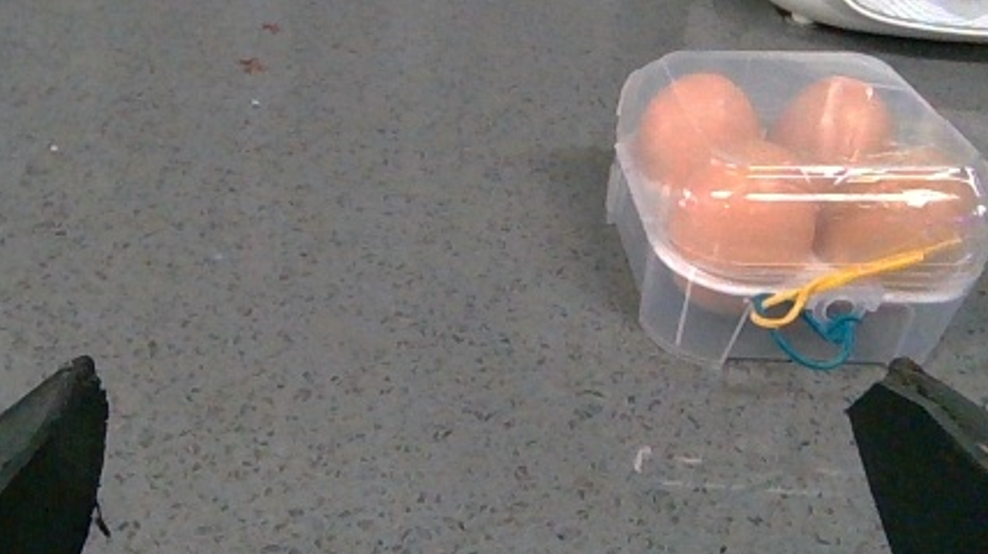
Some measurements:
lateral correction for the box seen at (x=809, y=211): right
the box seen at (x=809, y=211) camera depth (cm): 25.8
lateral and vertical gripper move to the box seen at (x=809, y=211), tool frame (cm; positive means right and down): [10.7, 6.3]
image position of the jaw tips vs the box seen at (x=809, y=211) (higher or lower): lower
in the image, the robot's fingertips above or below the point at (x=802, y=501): above
